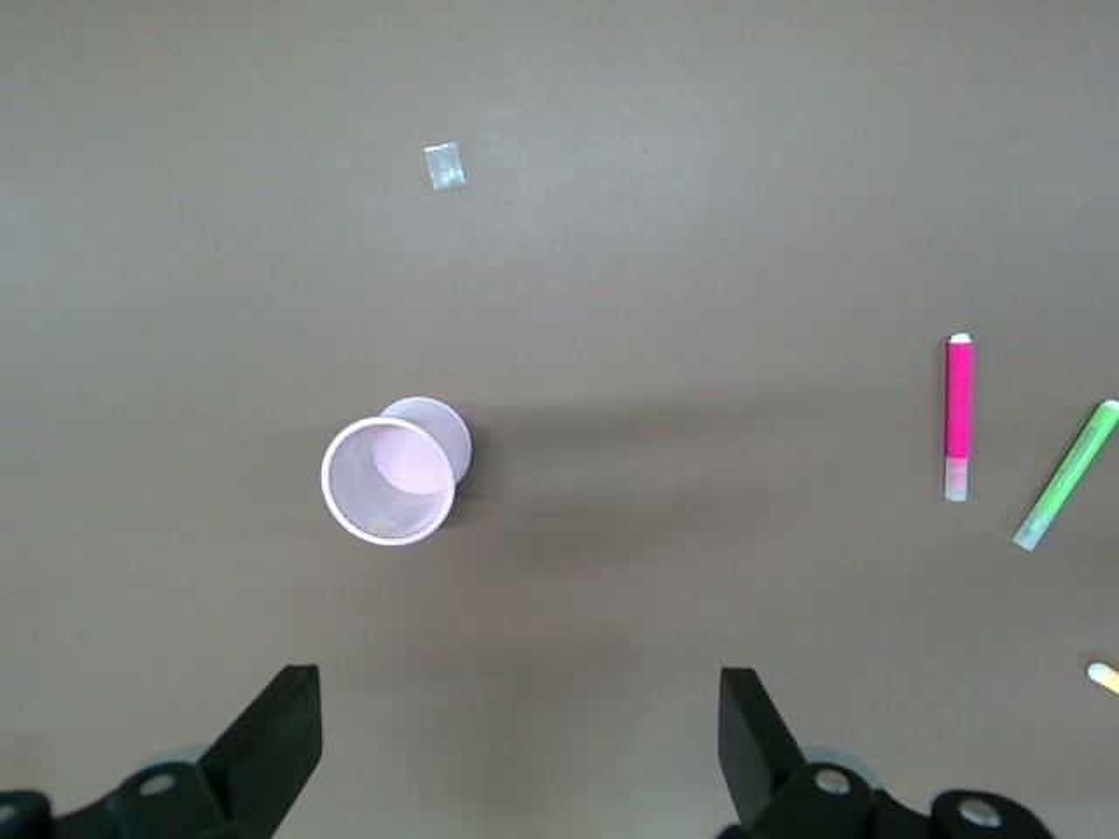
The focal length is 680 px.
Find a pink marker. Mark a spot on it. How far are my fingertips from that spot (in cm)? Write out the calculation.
Where the fingertips would meet: at (522, 683), depth: about 16.4 cm
Pink marker: at (957, 411), depth: about 51.9 cm
Forward = object depth - fingertip depth = 51.9 - 16.4 = 35.5 cm
Right of the fingertips: about 31.3 cm
Down from the fingertips: about -7.4 cm
Total distance = sqrt(forward^2 + right^2 + down^2) = sqrt(35.5^2 + 31.3^2 + (-7.4)^2) = 47.9 cm
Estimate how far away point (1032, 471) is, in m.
0.535
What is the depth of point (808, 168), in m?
0.491
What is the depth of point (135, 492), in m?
0.572
